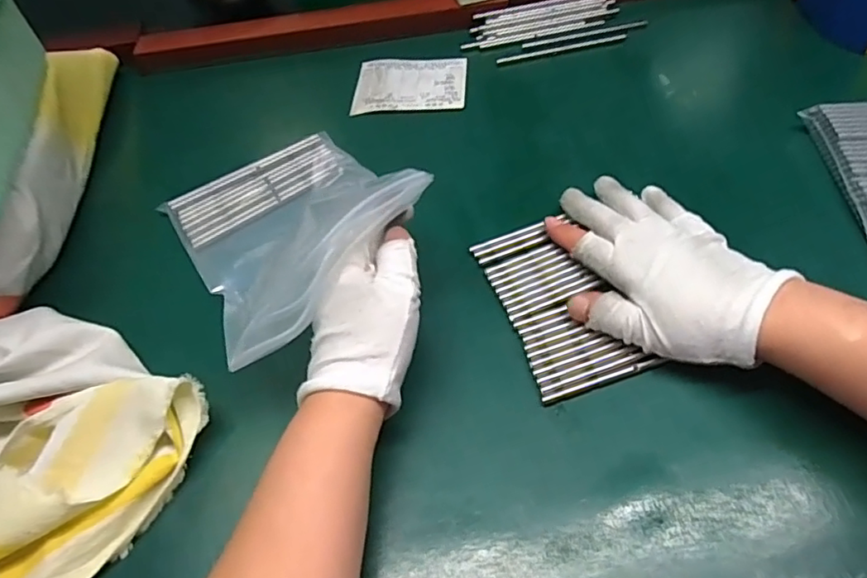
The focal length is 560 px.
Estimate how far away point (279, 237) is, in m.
0.381
